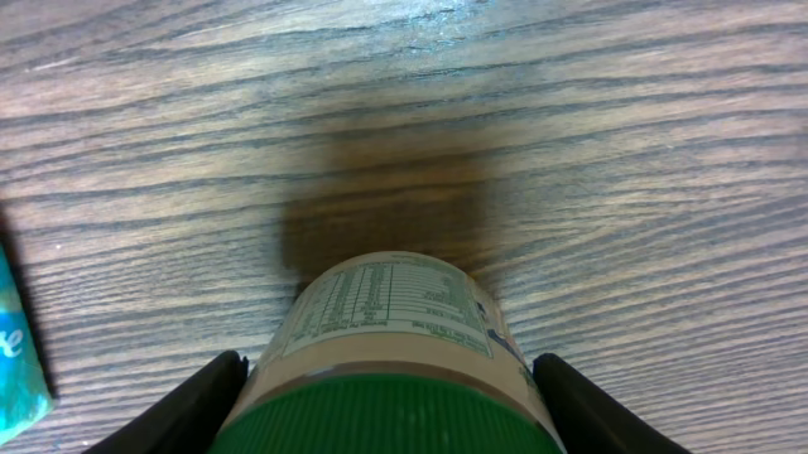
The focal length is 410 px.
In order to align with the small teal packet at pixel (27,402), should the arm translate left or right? left
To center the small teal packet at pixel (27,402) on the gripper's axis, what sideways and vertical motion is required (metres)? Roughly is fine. 0.11 metres left; 0.03 metres down
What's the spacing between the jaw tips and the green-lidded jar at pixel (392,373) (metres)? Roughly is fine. 0.04 metres
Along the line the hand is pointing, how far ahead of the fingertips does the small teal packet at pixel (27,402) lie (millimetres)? 18 millimetres
